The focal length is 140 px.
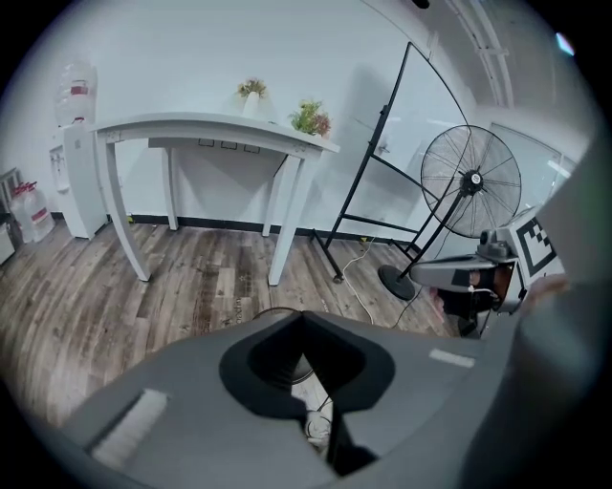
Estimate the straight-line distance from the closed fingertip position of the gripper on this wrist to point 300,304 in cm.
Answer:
73.8

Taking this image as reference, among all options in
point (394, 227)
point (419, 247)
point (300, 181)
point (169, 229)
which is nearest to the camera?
point (300, 181)

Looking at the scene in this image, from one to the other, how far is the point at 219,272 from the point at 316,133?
0.858 m

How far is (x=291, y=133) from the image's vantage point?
0.364 metres

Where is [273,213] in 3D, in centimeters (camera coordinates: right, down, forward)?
(-23.6, -22.6, 115.2)

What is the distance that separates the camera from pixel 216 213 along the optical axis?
1015mm

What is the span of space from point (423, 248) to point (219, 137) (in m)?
1.475

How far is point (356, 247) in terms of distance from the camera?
152.4cm

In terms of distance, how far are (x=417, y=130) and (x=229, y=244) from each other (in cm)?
159.7

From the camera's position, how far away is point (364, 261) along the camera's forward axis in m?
1.360

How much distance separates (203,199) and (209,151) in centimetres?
34.7

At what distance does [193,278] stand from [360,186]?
56.64 inches

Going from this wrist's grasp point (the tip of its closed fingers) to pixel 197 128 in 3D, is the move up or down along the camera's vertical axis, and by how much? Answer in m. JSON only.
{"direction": "up", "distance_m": 0.373}

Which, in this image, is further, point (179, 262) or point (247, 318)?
point (179, 262)

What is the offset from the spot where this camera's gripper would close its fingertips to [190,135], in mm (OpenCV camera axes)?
(-333, -361, 187)

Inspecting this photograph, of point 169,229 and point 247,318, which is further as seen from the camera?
point 169,229

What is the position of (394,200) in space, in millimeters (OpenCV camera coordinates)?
(1026, -460, 1426)

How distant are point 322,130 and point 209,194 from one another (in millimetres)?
888

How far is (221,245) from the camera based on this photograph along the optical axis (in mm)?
956

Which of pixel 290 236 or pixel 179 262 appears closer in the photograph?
pixel 290 236

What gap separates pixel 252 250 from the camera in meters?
1.017

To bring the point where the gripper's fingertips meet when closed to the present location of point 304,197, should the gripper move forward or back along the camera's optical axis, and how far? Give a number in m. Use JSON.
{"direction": "forward", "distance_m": 0.422}

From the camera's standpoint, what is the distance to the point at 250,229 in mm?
1181

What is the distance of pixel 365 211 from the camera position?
1409 millimetres

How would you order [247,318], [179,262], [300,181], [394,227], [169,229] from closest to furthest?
[300,181], [247,318], [179,262], [169,229], [394,227]

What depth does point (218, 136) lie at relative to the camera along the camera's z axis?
1.077ft

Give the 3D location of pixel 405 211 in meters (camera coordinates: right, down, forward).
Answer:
(1.315, -0.377, 1.593)
